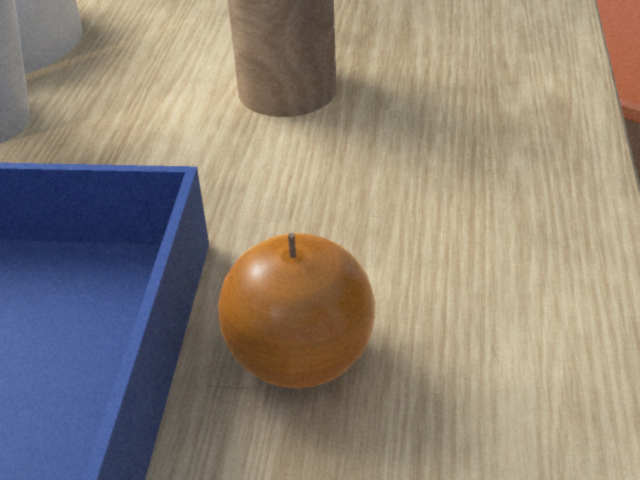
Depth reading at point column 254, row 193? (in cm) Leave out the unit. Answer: 45.3
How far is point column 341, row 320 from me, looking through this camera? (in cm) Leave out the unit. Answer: 32.4
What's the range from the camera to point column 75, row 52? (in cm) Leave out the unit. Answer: 57.3
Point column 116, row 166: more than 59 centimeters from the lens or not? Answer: No.
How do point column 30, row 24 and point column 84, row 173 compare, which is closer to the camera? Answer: point column 84, row 173
